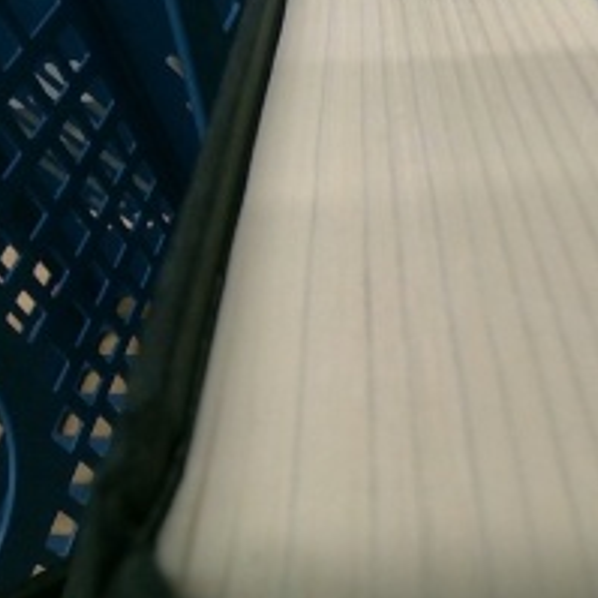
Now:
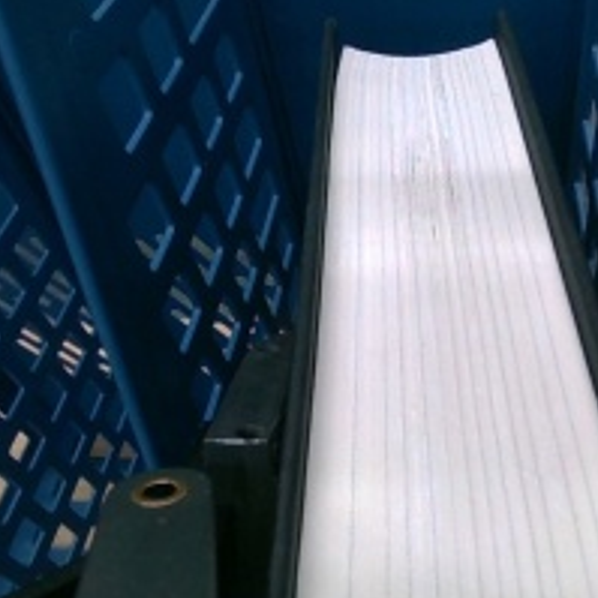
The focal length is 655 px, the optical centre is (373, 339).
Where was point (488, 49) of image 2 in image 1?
out of view
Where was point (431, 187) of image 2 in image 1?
out of view
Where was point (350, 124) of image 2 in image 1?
out of view
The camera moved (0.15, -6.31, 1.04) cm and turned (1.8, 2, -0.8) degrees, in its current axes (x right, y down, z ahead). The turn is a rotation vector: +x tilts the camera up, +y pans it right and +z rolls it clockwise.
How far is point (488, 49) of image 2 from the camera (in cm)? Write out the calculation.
Match in image 1: out of view, so can't triangulate
Depth by eye ~ 15.2 cm
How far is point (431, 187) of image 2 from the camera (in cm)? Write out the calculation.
Match in image 1: out of view, so can't triangulate
Depth by eye ~ 10.8 cm
